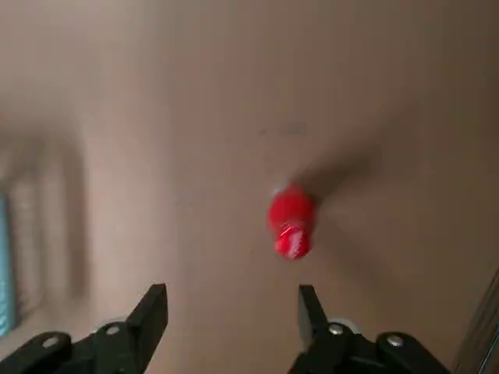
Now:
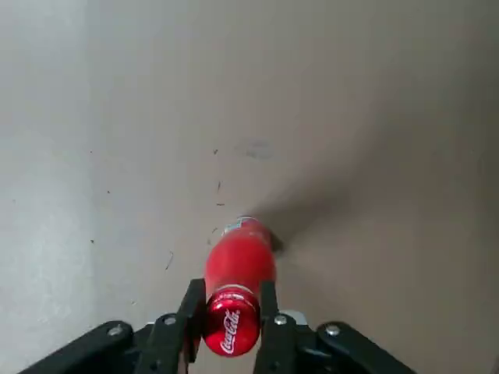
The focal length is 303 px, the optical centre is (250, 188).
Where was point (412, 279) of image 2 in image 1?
[429, 216]
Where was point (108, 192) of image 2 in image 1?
[196, 160]
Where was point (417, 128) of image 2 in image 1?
[436, 96]
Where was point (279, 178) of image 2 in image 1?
[323, 143]
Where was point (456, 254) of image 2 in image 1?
[466, 196]
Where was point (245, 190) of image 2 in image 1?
[298, 153]
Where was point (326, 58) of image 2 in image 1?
[359, 44]
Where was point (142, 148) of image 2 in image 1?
[218, 126]
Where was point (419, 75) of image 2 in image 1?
[438, 51]
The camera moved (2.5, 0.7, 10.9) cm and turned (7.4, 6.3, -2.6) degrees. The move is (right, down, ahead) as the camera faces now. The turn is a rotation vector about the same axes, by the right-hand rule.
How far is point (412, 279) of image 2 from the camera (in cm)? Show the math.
Same point in image 1: (429, 216)
Lens distortion: small
Corrected for the turn = (429, 216) rotated by (-7.4, -6.3, 2.6) degrees = (388, 261)
Disparity in x = 388 - 412 = -24 px
Pixels from centre = 388 - 250 = 138 px
Depth = (focal length * move right - pixels from centre * move ahead) / disparity = (303 * 2.5 - 138 * 10.9) / (-24) = (757.5 - 1504.2) / (-24) = -746.7 / (-24) = 31.1 cm
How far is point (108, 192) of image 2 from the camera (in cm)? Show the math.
Same point in image 1: (196, 160)
Lens distortion: small
Corrected for the turn = (196, 160) rotated by (-7.4, -6.3, 2.6) degrees = (162, 196)
Disparity in x = 162 - 108 = 54 px
Pixels from centre = 162 - 250 = -88 px
Depth = (focal length * move right - pixels from centre * move ahead) / disparity = (303 * 2.5 - (-88) * 10.9) / 54 = (757.5 - (-959.2)) / 54 = 1716.7 / 54 = 31.8 cm
